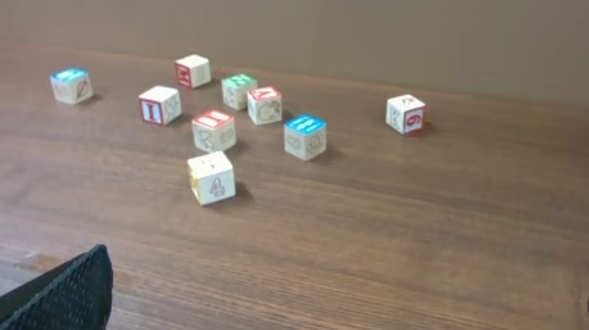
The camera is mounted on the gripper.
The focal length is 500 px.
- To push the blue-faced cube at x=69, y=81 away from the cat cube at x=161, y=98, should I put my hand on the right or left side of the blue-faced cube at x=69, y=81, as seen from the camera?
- Right.
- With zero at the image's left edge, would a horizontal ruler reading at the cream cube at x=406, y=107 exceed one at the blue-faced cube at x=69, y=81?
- Yes.
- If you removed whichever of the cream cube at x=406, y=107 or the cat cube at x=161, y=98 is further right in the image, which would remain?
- The cat cube.
